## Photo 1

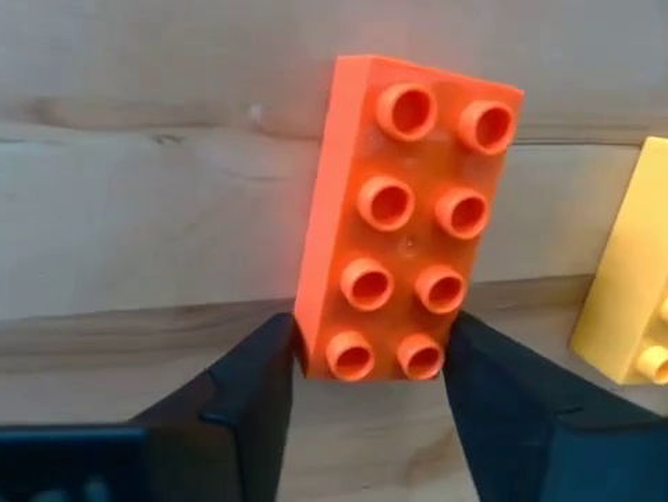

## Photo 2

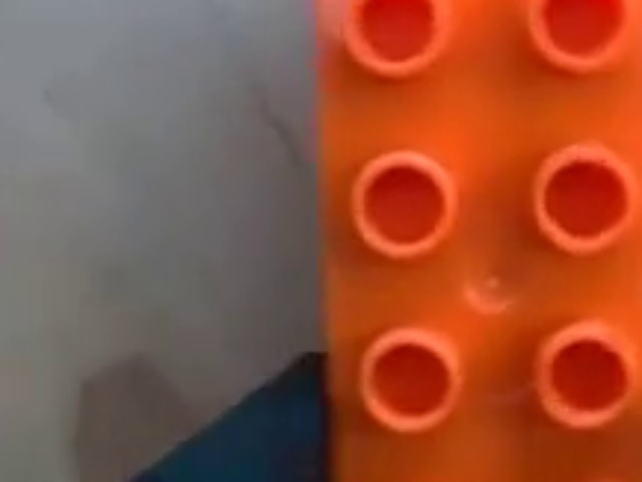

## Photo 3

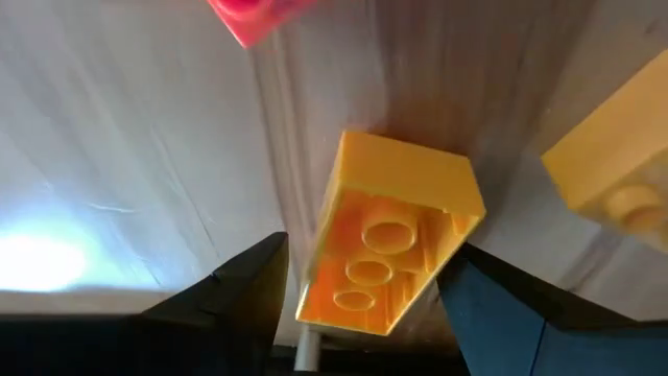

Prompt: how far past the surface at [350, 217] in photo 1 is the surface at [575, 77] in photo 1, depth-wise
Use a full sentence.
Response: The surface at [575, 77] in photo 1 is farther from the camera than the surface at [350, 217] in photo 1 by 2.2 centimetres.

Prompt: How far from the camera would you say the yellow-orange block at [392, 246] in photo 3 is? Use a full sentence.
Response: The image puts the yellow-orange block at [392, 246] in photo 3 at a depth of 7.9 centimetres.

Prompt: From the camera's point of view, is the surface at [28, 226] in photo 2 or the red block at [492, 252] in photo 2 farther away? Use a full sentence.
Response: Of the pair the red block at [492, 252] in photo 2 and the surface at [28, 226] in photo 2, the one farther out is the surface at [28, 226] in photo 2.

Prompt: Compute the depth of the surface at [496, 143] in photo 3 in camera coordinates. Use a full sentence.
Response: The estimated depth of the surface at [496, 143] in photo 3 from the camera is 7.9 centimetres.

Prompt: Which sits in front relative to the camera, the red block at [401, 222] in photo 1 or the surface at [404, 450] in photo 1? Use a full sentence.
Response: Of the red block at [401, 222] in photo 1 and the surface at [404, 450] in photo 1, the camera is closer to the red block at [401, 222] in photo 1.

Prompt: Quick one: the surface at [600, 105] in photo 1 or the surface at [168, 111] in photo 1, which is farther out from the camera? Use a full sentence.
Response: Given the surface at [168, 111] in photo 1 and the surface at [600, 105] in photo 1, the farther one from the lens is the surface at [600, 105] in photo 1.

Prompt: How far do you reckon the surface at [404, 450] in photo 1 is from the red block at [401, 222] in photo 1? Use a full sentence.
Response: The distance separating the surface at [404, 450] in photo 1 and the red block at [401, 222] in photo 1 is roughly 8.2 centimetres.

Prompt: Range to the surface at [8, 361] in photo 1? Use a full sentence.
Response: The surface at [8, 361] in photo 1 sits 9.4 centimetres from the camera.

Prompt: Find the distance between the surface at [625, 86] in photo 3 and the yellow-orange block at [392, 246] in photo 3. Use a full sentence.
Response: Measured in 3D, the distance from the surface at [625, 86] in photo 3 to the yellow-orange block at [392, 246] in photo 3 is 5.7 centimetres.

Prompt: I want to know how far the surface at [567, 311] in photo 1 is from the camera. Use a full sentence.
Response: The surface at [567, 311] in photo 1 sits 13.2 centimetres from the camera.

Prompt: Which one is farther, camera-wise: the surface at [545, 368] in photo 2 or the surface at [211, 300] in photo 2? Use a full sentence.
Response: Measured from the camera, the farther of the surface at [545, 368] in photo 2 and the surface at [211, 300] in photo 2 is the surface at [211, 300] in photo 2.

